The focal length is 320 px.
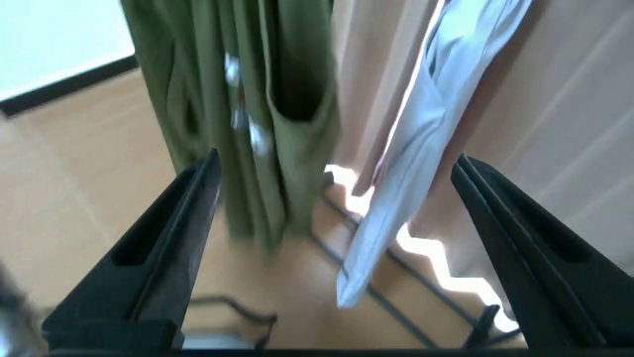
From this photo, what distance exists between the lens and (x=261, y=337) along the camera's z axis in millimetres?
956

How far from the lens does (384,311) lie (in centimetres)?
101.2

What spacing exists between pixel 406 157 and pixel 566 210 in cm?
54.8

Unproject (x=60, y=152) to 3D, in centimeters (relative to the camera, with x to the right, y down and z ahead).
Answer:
(-104.1, -11.1, 129.2)

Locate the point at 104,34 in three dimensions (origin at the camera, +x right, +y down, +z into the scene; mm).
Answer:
(-1054, -721, 1577)

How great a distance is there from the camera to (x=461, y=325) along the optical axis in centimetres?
98.9

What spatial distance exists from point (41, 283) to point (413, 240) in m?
1.226

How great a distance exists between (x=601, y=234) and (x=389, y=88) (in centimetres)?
58.2

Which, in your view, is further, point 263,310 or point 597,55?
point 263,310

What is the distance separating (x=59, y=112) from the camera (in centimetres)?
140.8

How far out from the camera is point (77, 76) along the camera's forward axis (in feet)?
5.024

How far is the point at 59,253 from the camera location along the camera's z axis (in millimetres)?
1060

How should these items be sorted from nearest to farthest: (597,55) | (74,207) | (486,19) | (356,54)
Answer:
(486,19), (597,55), (356,54), (74,207)

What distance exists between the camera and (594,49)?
0.538 m

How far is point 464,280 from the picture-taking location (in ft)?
3.526

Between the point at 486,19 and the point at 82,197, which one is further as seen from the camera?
the point at 82,197

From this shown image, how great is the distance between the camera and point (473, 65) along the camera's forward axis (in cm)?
34.1

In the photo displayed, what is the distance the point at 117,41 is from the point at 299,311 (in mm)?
1610

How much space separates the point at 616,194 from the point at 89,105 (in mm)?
1855

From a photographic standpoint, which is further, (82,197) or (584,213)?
(82,197)

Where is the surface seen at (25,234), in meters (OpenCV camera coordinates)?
(-0.999, 0.189, 1.087)

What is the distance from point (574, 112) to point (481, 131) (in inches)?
7.33

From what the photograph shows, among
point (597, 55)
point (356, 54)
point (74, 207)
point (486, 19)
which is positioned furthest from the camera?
point (74, 207)
